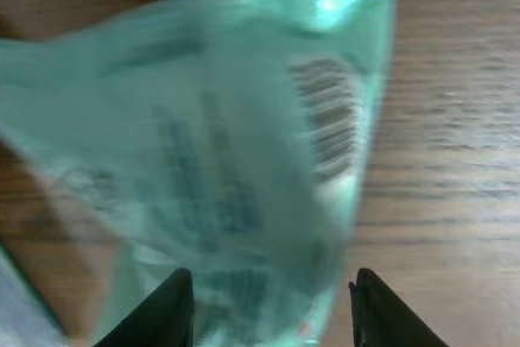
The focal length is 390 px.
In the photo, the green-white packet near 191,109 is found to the left of the gripper.
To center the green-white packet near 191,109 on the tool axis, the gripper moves 18 mm left and 41 mm up.
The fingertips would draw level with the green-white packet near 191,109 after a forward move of 15 mm.
